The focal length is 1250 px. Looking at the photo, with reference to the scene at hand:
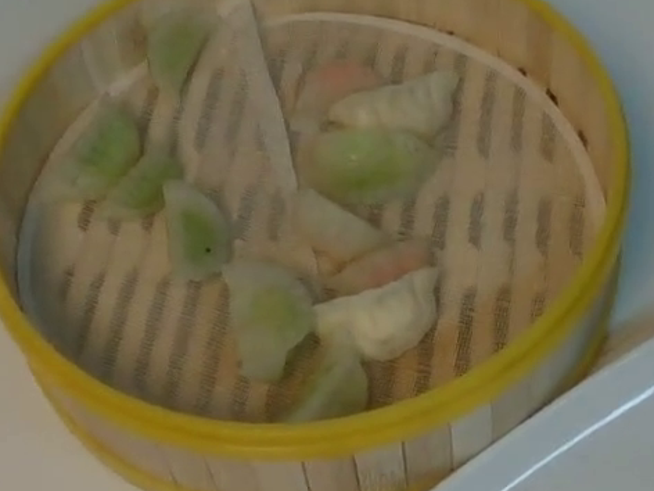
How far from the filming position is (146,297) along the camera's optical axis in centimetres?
51.6

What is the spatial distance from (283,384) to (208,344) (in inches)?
1.51

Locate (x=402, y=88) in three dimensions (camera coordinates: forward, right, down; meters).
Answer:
(0.560, 0.034, -0.070)

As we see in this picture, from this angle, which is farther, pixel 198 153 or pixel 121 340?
pixel 198 153

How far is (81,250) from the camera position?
1.761ft

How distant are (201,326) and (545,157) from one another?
0.164m

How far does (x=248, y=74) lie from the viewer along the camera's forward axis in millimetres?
590

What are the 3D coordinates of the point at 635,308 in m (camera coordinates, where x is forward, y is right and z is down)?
(0.531, 0.131, 0.027)

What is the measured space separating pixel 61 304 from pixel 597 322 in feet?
0.717

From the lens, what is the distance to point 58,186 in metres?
0.553

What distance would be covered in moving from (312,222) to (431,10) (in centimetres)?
13.5

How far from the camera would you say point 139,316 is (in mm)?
510

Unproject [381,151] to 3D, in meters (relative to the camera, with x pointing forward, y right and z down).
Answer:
(0.538, 0.024, -0.040)

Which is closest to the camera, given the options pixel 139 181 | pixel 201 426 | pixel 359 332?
pixel 201 426

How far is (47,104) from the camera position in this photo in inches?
21.80

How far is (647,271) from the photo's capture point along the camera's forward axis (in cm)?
54.2

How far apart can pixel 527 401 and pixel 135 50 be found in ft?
0.830

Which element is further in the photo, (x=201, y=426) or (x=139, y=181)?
(x=139, y=181)

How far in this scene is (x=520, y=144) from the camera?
546 millimetres

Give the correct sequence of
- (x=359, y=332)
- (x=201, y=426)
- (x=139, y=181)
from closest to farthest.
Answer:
(x=201, y=426) < (x=359, y=332) < (x=139, y=181)

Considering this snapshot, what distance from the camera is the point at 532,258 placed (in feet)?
1.670

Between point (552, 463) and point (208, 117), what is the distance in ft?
0.743
